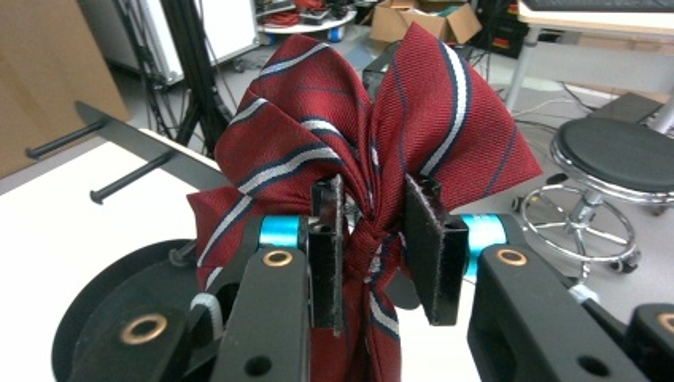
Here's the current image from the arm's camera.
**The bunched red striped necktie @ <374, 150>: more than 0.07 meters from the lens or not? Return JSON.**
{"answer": true}

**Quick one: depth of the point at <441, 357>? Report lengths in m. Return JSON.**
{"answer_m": 0.290}

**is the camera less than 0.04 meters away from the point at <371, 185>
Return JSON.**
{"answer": false}

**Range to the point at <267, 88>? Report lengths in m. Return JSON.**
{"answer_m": 0.119}

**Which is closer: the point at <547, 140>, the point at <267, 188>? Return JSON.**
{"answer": "point at <267, 188>"}

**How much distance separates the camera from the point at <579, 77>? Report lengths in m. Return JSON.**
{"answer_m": 1.474}

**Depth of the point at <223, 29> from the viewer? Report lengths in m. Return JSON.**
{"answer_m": 2.131}

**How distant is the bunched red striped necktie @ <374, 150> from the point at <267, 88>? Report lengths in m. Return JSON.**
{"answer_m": 0.046}

